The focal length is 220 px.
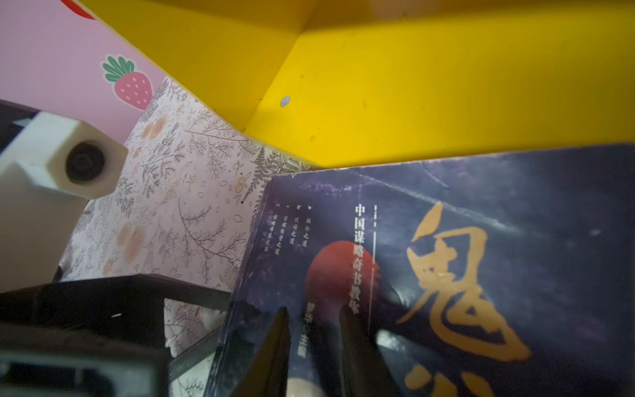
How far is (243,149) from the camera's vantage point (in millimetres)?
209

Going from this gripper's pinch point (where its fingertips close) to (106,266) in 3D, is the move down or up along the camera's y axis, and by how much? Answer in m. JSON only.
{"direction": "down", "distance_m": 0.032}

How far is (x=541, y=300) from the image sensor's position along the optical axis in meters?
0.061

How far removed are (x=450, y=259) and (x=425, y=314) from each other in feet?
0.065

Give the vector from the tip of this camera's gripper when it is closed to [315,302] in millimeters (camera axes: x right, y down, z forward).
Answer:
(1, -3, 8)

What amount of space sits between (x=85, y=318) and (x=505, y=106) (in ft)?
0.714

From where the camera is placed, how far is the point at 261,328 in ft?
0.369

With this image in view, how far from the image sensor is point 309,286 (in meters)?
0.107

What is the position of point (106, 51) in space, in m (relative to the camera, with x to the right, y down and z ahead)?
(-0.377, -0.242, 0.403)

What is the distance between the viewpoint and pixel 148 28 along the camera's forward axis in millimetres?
129

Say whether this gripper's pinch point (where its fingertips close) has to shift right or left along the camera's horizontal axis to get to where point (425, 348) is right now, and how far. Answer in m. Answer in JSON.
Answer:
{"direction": "right", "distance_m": 0.038}

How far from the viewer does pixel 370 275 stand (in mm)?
91

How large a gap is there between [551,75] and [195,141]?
297mm

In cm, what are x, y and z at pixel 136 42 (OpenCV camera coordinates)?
(-10.2, -8.1, 12.8)

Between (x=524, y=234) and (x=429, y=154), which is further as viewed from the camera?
(x=429, y=154)

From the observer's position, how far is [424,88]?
0.392 feet

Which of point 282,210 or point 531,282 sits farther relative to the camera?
point 282,210

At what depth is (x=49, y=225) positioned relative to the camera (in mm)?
102

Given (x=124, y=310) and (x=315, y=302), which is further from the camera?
(x=124, y=310)

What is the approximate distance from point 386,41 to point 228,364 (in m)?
0.201

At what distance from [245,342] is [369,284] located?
0.238ft

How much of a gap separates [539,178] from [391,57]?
0.107 metres

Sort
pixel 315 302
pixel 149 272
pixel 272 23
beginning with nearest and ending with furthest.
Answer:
pixel 315 302 → pixel 272 23 → pixel 149 272

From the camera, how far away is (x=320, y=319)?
0.099 meters

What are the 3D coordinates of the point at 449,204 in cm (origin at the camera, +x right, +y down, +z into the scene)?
(4.8, 0.4, 7.9)

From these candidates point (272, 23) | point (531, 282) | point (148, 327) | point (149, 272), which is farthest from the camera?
point (149, 272)

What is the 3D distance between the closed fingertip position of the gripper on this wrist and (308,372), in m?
0.021
